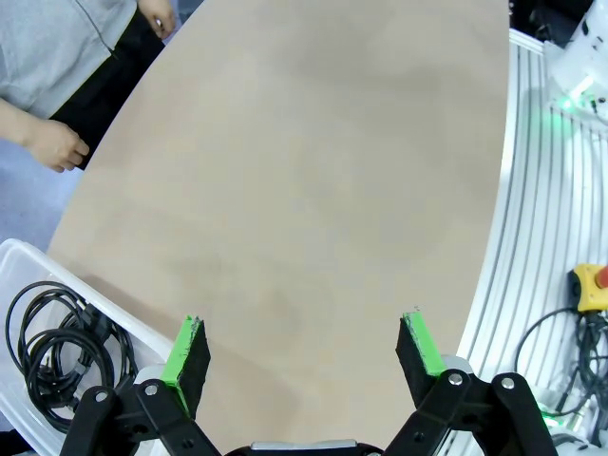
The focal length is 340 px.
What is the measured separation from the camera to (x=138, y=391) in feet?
0.29

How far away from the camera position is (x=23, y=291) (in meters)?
0.36

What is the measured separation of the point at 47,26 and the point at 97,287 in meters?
0.46

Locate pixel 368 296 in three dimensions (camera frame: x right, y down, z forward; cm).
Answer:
(7.3, 7.1, 38.5)

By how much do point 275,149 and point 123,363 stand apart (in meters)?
0.33

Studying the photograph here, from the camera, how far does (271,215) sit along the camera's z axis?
42.3 centimetres

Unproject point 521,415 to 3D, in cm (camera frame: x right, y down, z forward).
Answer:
(6.1, 5.1, 7.3)

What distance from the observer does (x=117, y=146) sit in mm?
481

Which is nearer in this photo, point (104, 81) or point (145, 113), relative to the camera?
point (145, 113)

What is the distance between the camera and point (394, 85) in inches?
18.27

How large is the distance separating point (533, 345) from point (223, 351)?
0.50 meters

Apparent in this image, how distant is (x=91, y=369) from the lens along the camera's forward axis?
372mm

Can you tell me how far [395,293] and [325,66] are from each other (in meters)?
0.35

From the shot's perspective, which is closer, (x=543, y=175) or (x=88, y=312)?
(x=88, y=312)

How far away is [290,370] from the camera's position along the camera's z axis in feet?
1.21

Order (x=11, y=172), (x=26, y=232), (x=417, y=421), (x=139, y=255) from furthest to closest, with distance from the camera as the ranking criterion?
1. (x=11, y=172)
2. (x=26, y=232)
3. (x=139, y=255)
4. (x=417, y=421)

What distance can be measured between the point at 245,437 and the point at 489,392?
1.132ft

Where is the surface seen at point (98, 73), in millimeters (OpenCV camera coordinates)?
(-413, -323, 551)

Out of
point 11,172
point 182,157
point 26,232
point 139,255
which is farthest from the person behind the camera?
point 11,172

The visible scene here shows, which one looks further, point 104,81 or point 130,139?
point 104,81

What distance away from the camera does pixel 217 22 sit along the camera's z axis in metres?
0.54

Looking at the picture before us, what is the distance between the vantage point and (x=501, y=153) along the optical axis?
41.9cm

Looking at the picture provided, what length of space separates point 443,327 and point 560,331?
318 mm
